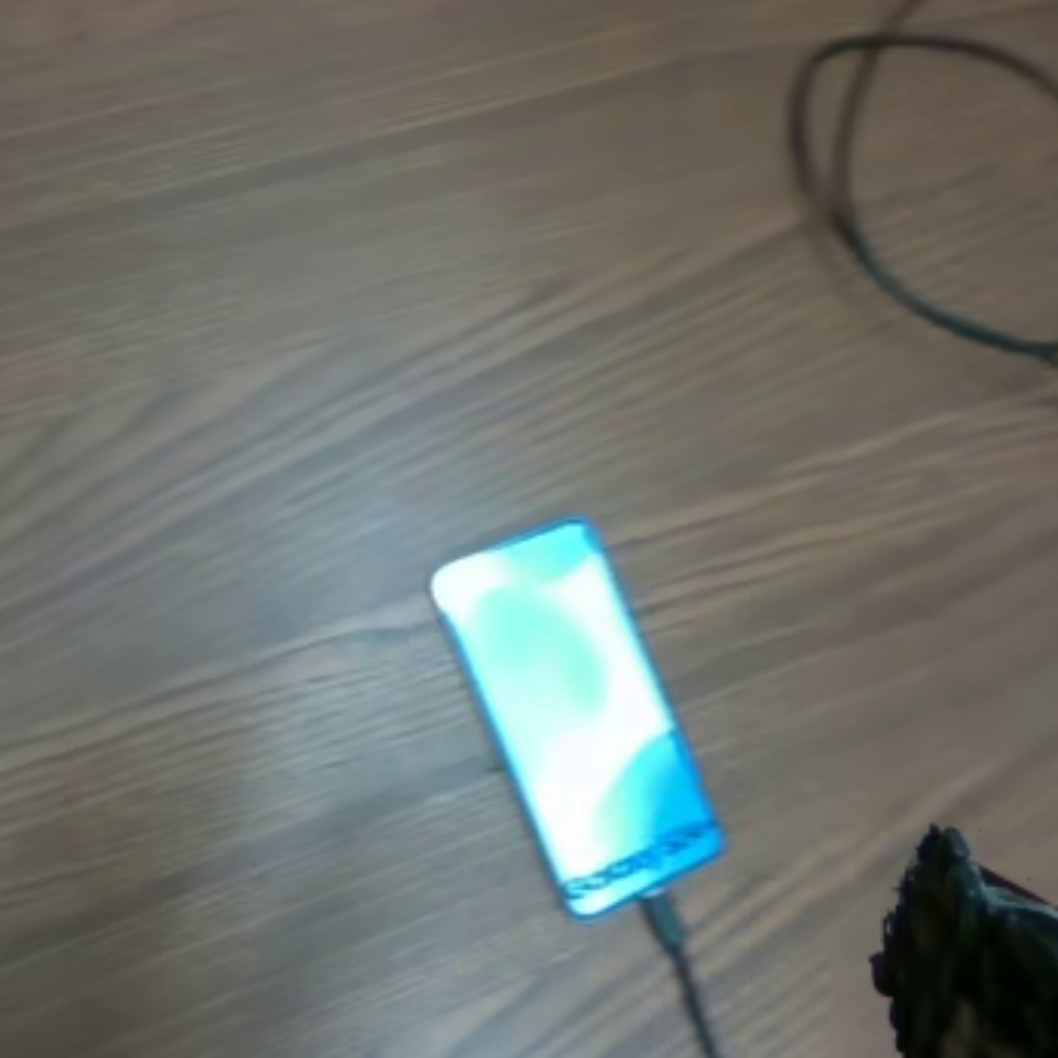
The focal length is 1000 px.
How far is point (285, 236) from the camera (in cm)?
45.3
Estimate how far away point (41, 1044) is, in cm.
37.0
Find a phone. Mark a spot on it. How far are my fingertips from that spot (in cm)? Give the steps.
Where the fingertips would meet: pixel (433, 904), depth ≈ 9.5 cm
Phone: pixel (533, 606), depth ≈ 43.0 cm
Forward = object depth - fingertip depth = 43.0 - 9.5 = 33.5 cm
Right of the fingertips ≈ 4.0 cm
Down from the fingertips ≈ -1.0 cm
Total distance = √(forward² + right² + down²) = √(33.5² + 4.0² + (-1.0)²) = 33.8 cm
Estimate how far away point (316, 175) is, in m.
0.462
